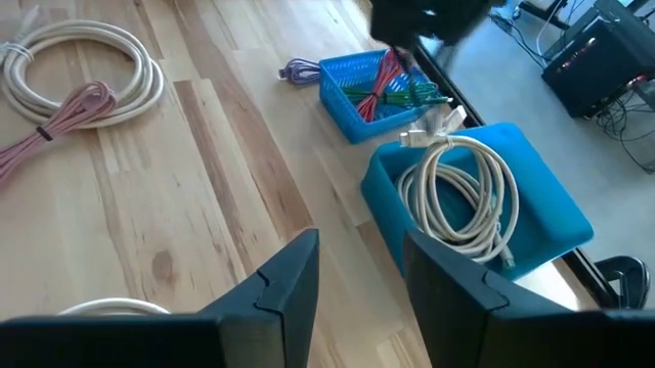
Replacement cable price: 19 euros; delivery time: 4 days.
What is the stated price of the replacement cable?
The stated price of the replacement cable is 19 euros.
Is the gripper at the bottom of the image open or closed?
Open
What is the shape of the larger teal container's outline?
Roughly rectangular
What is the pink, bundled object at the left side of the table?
It is a pink cable gathered into a bundle with a dark tie.
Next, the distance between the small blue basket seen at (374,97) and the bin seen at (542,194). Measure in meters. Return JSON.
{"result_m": 0.264}
